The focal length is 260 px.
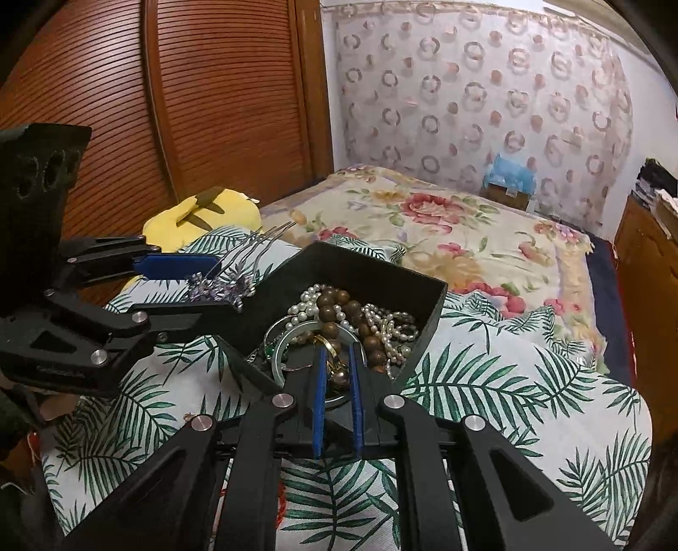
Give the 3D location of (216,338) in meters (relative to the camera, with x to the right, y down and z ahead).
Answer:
(-0.084, 0.037, 0.166)

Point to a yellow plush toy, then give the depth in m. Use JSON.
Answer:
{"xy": [204, 212], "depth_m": 0.634}

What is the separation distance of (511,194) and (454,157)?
20.89 inches

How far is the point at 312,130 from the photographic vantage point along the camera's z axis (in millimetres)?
1195

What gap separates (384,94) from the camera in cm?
158.7

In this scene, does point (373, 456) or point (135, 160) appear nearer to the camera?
point (373, 456)

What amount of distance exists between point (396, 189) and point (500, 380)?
1131 mm

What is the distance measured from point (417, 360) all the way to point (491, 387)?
6.8 cm

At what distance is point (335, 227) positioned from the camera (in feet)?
3.024

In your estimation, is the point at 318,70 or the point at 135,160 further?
the point at 318,70

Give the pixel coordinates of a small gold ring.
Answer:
(332, 350)

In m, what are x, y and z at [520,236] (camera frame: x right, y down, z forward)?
(0.715, -0.193, 0.829)

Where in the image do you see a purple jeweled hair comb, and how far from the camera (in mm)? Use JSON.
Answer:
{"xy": [220, 290], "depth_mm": 156}

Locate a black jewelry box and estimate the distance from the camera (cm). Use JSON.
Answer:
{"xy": [382, 276], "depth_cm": 21.1}

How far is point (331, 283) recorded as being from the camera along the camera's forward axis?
0.249 metres

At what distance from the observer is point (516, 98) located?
3.539ft

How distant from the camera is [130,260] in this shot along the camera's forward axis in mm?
128

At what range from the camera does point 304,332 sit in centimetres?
20.8

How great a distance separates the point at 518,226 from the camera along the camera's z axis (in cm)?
88.2

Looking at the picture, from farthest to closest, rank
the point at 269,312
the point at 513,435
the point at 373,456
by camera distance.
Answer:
the point at 269,312, the point at 513,435, the point at 373,456

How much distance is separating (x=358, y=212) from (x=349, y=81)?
151.1cm
